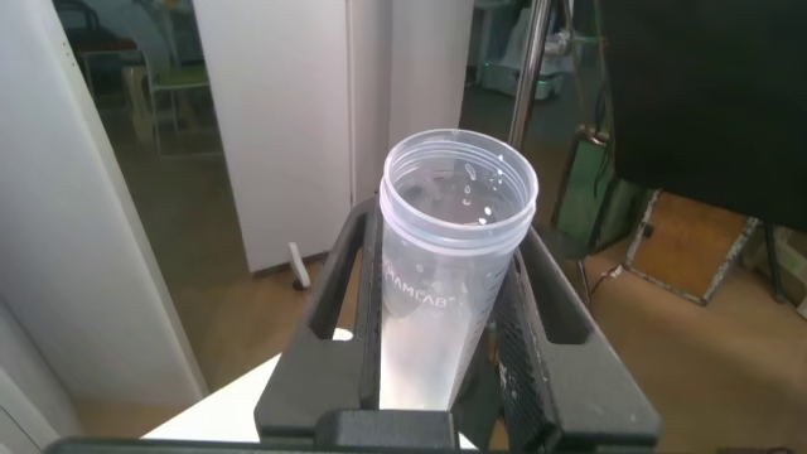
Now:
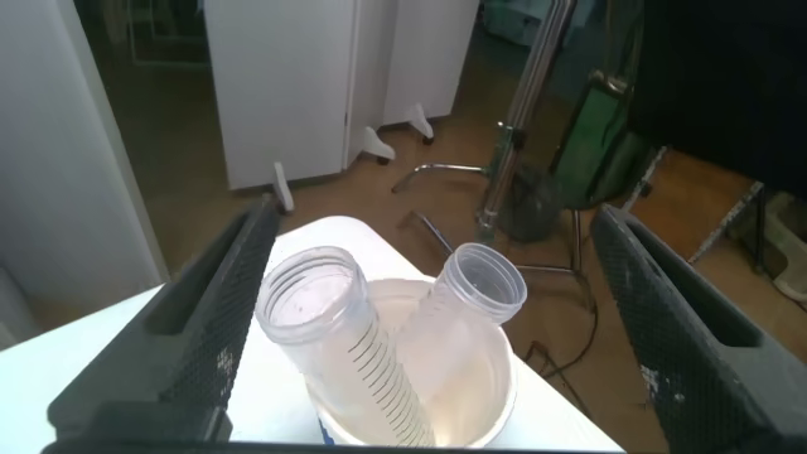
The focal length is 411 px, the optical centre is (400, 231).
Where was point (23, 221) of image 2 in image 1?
[69, 329]
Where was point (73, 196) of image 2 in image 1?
[111, 303]
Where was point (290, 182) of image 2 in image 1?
[305, 258]
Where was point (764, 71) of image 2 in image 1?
[728, 121]
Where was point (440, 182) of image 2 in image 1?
hidden
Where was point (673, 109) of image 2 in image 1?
[655, 157]
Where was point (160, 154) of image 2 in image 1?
[186, 243]
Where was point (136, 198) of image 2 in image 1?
[165, 299]
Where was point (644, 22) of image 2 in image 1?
[611, 86]
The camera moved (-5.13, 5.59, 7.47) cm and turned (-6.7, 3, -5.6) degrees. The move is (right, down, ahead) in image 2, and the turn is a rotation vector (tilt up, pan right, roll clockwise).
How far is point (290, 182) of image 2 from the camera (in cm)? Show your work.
Match in image 1: (305, 258)
Lens distortion: small
Corrected for the turn = (305, 258) rotated by (6.7, -3, 5.6) degrees = (282, 199)
Disparity in y = 199 - 182 = 17 px
Pixels from centre = 199 - 231 = -32 px
Depth = (focal length × move down - pixels from centre × move ahead) / disparity = (411 × 5.59 - (-32) × 7.47) / 17 = (2297.49 - (-239.04)) / 17 = 2536.53 / 17 = 149.2 cm
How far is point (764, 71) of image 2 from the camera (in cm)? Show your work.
Match in image 1: (728, 121)
Lens distortion: small
Corrected for the turn = (728, 121) rotated by (6.7, -3, 5.6) degrees = (716, 105)
Disparity in x = 716 - 764 = -48 px
Pixels from centre = 716 - 400 = 316 px
Depth = (focal length × move right - pixels from centre × move ahead) / disparity = (411 × (-5.13) - 316 × 7.47) / (-48) = (-2108.43 - 2360.52) / (-48) = -4468.95 / (-48) = 93.1 cm
